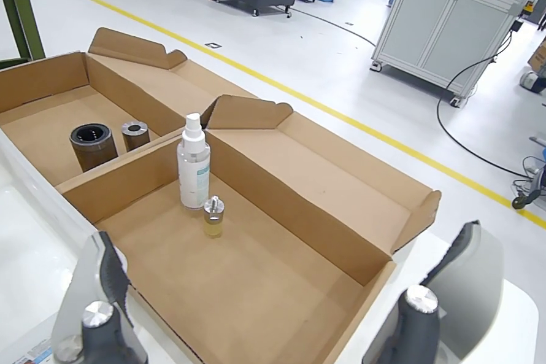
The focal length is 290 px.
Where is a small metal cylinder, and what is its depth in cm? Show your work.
Location: (93, 144)
Endpoints: (75, 152), (111, 135)
Apparent size = sqrt((111 - 75)^2 + (152 - 135)^2) = 40 px
Physical size: about 5.1 cm
Distance from the camera = focal length * physical size / apparent size = 290 * 5.1 / 40 = 37.0 cm
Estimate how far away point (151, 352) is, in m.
0.292
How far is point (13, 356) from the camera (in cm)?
26.8
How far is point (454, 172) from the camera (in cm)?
180.0
